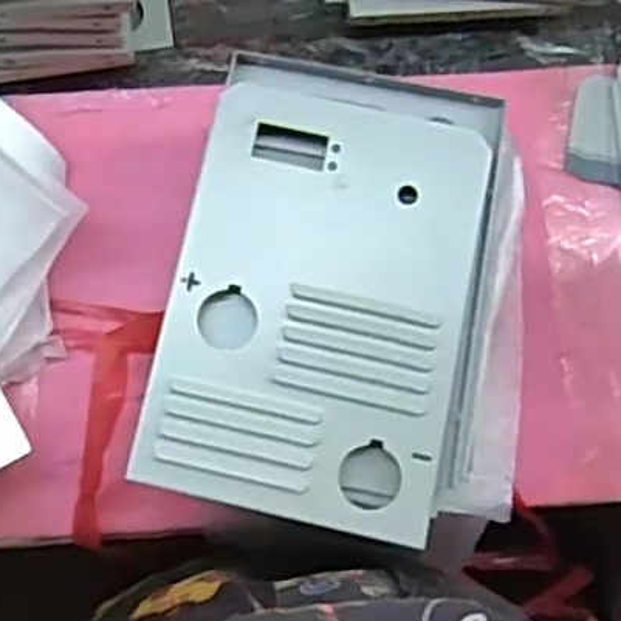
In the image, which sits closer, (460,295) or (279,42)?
(460,295)

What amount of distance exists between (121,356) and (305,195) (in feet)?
0.453

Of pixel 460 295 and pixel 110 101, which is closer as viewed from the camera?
pixel 460 295

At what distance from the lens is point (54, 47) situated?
0.564 m

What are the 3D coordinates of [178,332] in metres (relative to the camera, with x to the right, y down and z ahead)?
(-0.067, 0.011, 0.481)

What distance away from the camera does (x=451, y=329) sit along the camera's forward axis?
19.35 inches

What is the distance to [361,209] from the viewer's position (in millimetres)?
498

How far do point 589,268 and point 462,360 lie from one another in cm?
17.2

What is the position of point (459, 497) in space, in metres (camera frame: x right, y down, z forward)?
(0.077, 0.097, 0.519)

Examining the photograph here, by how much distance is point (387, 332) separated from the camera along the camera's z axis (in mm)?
492

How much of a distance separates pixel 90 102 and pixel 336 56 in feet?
0.565

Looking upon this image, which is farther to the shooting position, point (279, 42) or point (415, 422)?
point (279, 42)

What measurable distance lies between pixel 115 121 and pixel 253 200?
176 millimetres

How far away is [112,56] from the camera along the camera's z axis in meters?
0.583

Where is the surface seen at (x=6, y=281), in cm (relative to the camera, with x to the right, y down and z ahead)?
(-17.8, -1.7, 54.6)

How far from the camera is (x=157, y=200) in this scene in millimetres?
626

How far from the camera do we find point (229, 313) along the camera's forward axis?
48.7cm

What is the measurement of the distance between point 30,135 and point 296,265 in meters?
0.206

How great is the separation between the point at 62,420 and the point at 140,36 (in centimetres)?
25.6

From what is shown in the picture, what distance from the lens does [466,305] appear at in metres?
0.494

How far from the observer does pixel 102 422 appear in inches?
21.22
